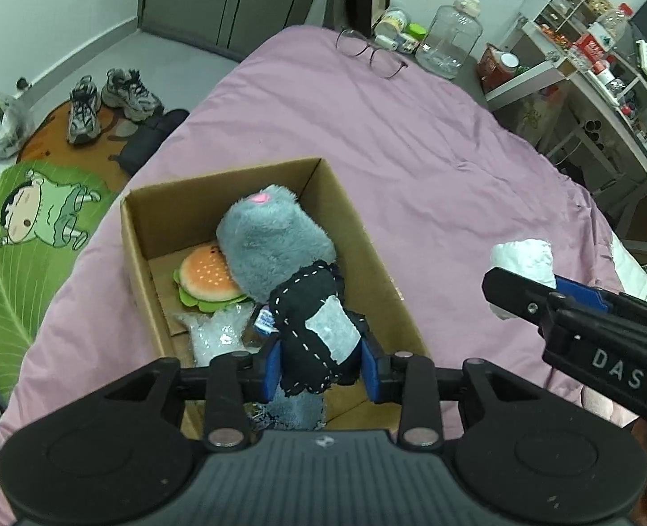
How far is the cardboard box at column 363, row 248 from where the picture was taken in cm? Estimated at 24.1 centimetres.
Please estimate how far the bed at column 416, row 141 lies from the spot at column 531, row 328. Give it in cm. That's roughly 31.0 centimetres.
Who is nearer to the camera, the bed at column 416, row 141 or the spot at column 179, row 7? I'd say the bed at column 416, row 141.
how far away is the spot at column 450, row 413 from the camera in this shot
Give it in cm. The depth is 28.3 centimetres.
How far does the camera sit from the spot at column 312, row 277 in cm? Somewhere near 14.8 centimetres.
The spot at column 227, row 13 vs the spot at column 561, row 259, which is nearer the lens? The spot at column 561, row 259 is the nearer one.
Please tell me the depth of the spot at column 531, row 328 as seen from the camera. Give it in cm. 36.1 centimetres, roughly.
